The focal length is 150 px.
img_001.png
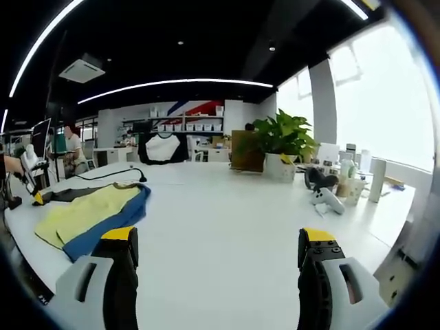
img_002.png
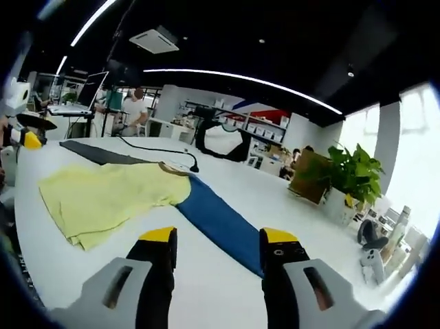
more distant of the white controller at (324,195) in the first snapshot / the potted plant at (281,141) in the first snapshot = The potted plant
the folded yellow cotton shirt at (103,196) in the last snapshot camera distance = 21 cm
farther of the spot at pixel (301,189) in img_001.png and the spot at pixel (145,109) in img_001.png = The spot at pixel (145,109) in img_001.png
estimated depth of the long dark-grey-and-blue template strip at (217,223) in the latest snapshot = 28 cm
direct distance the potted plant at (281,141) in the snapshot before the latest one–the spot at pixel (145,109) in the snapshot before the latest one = 594 cm
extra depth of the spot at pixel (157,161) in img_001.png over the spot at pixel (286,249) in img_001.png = 87 cm
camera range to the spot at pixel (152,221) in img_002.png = 22 cm
